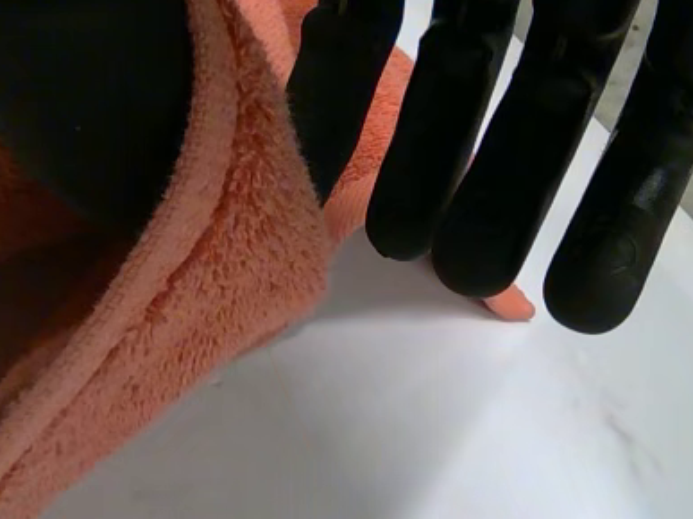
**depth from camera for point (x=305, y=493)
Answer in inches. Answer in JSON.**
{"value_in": 7.9}

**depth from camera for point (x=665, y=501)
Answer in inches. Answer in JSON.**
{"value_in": 11.7}

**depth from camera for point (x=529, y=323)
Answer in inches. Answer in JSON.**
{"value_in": 13.1}

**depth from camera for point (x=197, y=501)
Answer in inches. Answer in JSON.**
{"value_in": 7.1}

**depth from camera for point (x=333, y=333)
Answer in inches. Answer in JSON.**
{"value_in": 9.9}

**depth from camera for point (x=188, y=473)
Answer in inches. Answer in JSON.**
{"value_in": 7.2}

